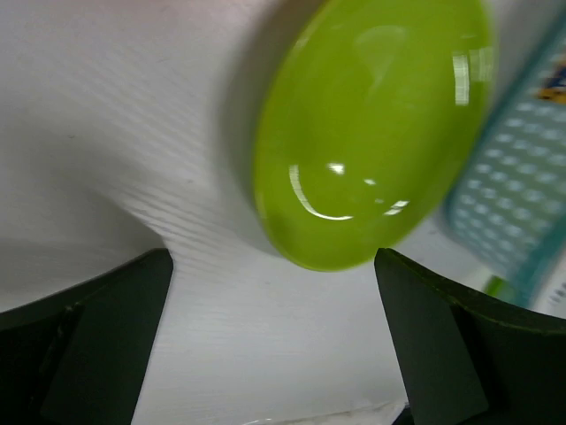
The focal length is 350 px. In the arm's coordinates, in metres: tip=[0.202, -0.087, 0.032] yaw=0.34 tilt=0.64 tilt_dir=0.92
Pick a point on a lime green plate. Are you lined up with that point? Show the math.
Lime green plate: pixel (374, 110)
Spot straight below the gripper: (247, 230)
Offset right in the image ≈ 0.066 m
Offset up in the image ≈ 0.049 m
Image right, in the arm's axes = (cos(yaw), sin(yaw)) = (cos(0.34), sin(0.34)) = (0.943, 0.333)
Image up, in the arm's axes = (-sin(yaw), cos(yaw)) = (-0.333, 0.943)
Move = offset right * image right + offset up * image up = 0.066 * (0.943, 0.333) + 0.049 * (-0.333, 0.943) = (0.046, 0.068) m
Goal = tip + move = (0.202, -0.087) + (0.046, 0.068) = (0.248, -0.019) m
Length of the move = sqrt(0.046^2 + 0.068^2) = 0.082 m
Lined up (within 0.02 m)? 0.082 >= 0.02, so no
